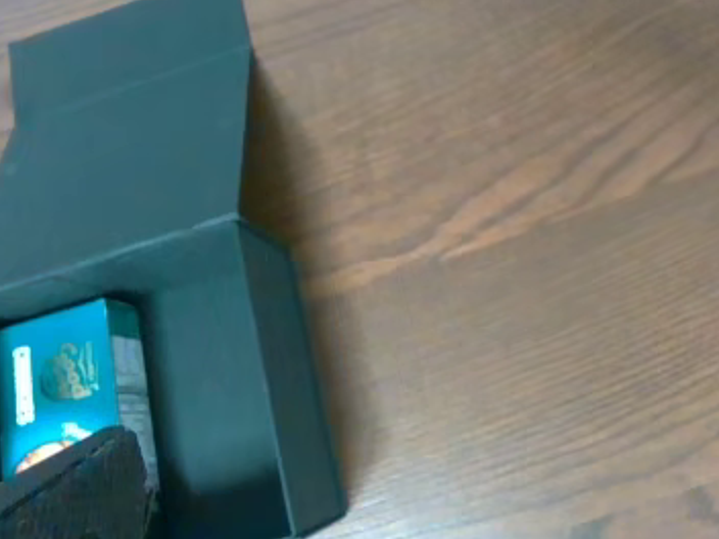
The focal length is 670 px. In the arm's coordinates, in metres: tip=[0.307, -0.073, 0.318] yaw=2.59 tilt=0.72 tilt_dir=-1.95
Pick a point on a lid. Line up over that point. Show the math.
Lid: at (119, 172)
Going straight down, the gripper lands at: (536, 437)
Gap right in the image ≈ -0.265 m
Gap up in the image ≈ 0.165 m
Image right, in the arm's axes = (cos(yaw), sin(yaw)) = (cos(2.59), sin(2.59)) = (-0.852, 0.524)
Image up, in the arm's axes = (-sin(yaw), cos(yaw)) = (-0.524, -0.852)
Move = gap right * image right + gap up * image up = -0.265 * (-0.852, 0.524) + 0.165 * (-0.524, -0.852) = (0.139, -0.279) m
New position = tip + move = (0.307, -0.073) + (0.139, -0.279) = (0.446, -0.352) m
Distance to move = sqrt(0.139^2 + (-0.279)^2) = 0.312 m
Lined up before moving (within 0.02 m)? 0.312 >= 0.02, so no
